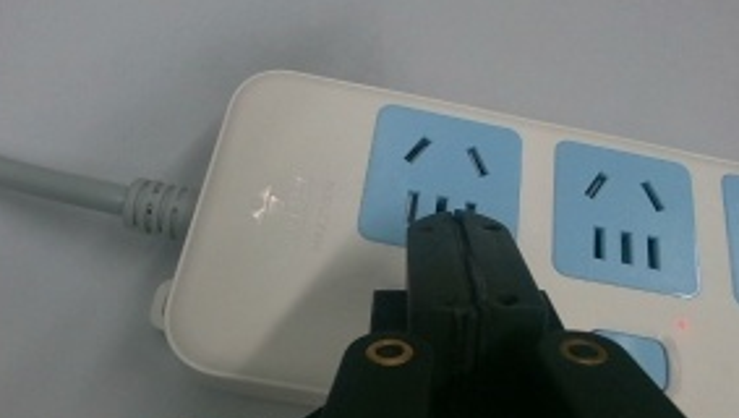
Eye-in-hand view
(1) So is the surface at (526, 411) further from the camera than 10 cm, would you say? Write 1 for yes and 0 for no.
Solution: 0
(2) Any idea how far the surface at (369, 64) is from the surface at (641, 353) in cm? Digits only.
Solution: 11.3
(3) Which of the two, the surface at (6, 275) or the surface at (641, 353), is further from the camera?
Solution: surface at (6, 275)
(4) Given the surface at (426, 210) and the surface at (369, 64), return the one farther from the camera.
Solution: surface at (369, 64)
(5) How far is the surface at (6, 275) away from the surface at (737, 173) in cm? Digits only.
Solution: 17.9
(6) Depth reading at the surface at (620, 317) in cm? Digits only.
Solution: 11.7
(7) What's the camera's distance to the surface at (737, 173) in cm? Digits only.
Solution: 13.5
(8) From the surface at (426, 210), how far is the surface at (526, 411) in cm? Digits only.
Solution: 5.7
